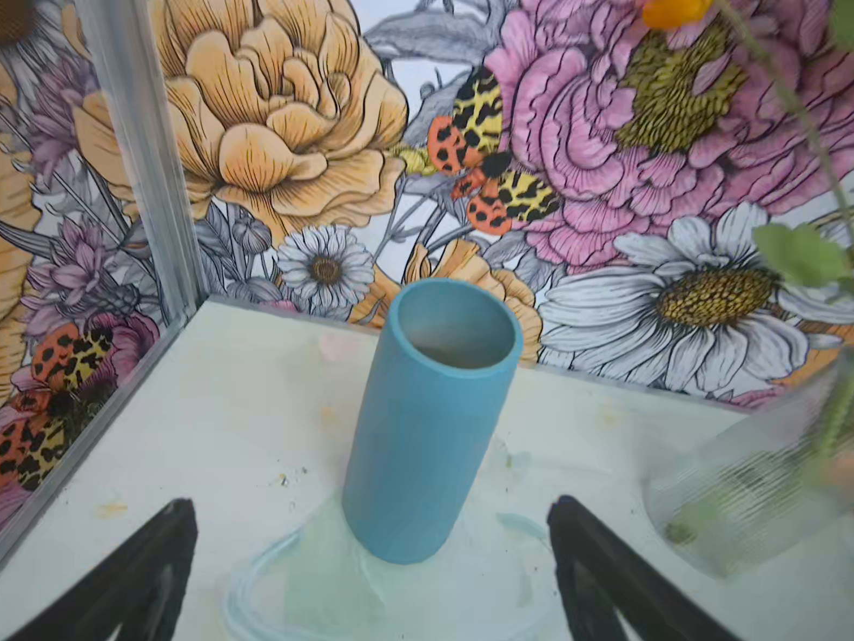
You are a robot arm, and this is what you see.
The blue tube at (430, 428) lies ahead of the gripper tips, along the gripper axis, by 7.8 centimetres.
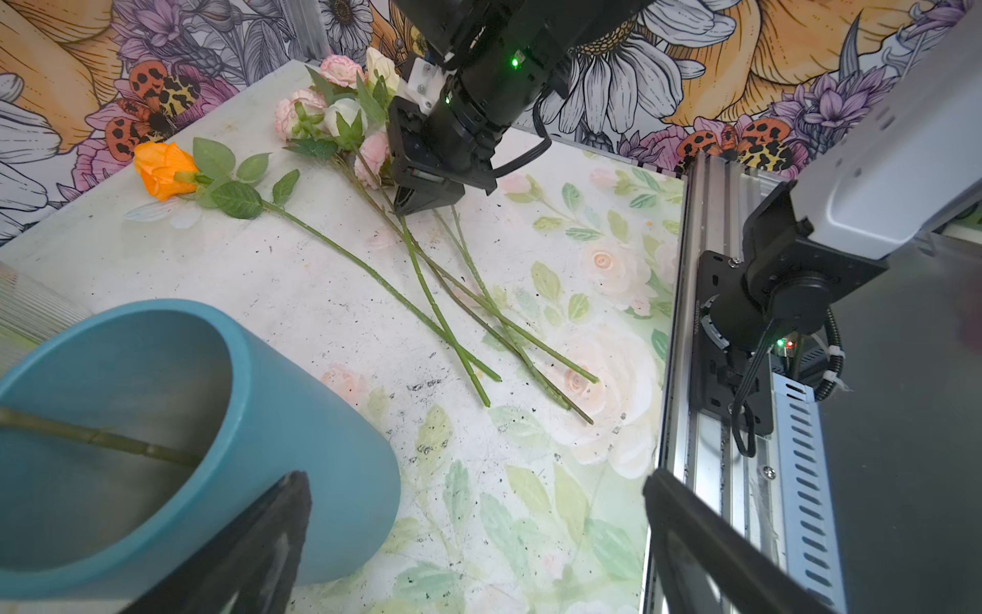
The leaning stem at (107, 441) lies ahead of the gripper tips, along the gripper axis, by 1.2 centimetres.
